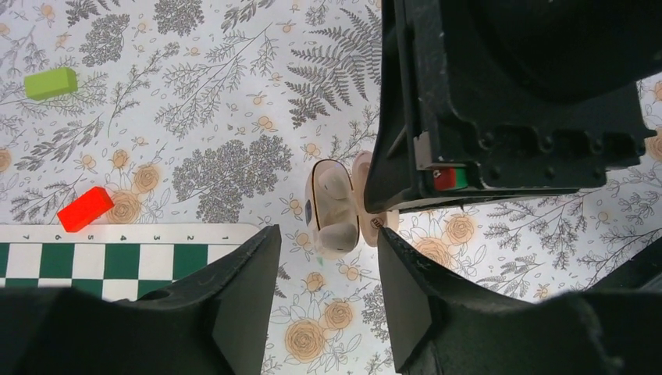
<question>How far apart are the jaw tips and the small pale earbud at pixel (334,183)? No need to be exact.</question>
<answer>36 mm</answer>
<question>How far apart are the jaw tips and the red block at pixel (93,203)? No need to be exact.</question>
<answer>318 mm</answer>
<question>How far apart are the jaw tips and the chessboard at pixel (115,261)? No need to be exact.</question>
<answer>308 mm</answer>
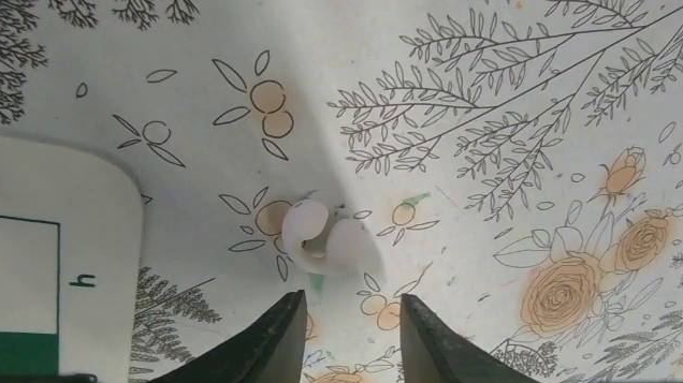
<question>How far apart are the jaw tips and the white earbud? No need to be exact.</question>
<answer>31 mm</answer>
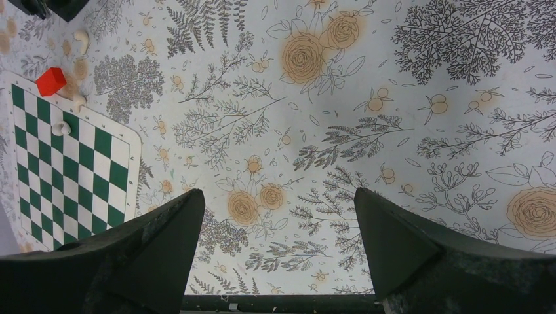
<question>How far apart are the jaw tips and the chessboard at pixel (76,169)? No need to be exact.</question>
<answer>444 mm</answer>
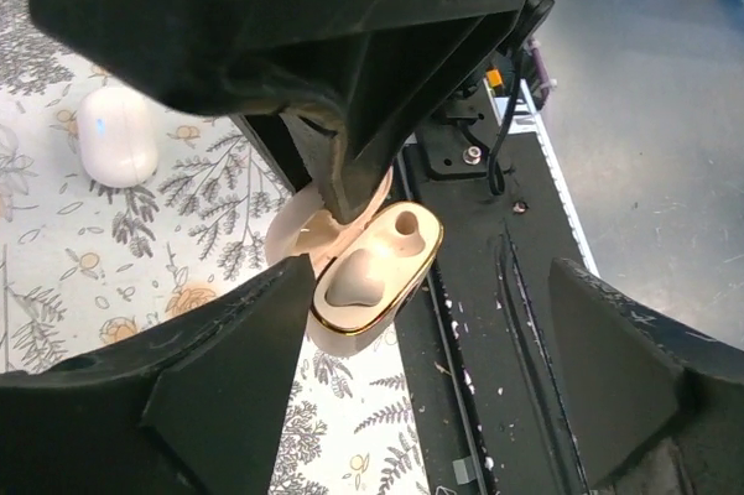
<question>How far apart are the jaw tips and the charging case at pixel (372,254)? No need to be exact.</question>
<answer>19 mm</answer>
